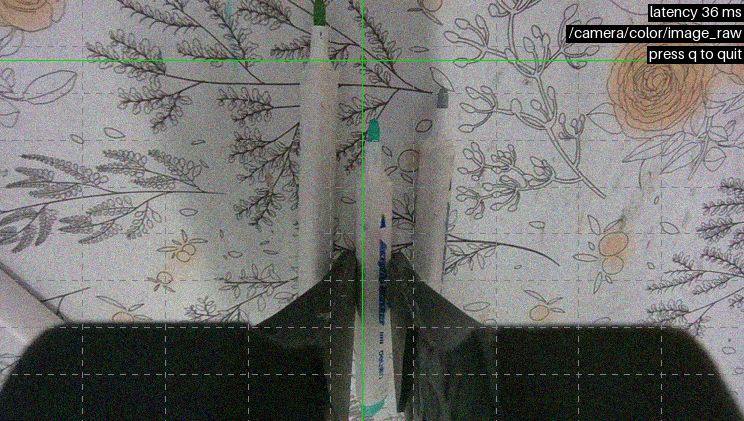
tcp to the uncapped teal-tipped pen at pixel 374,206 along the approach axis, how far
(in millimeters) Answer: 5 millimeters
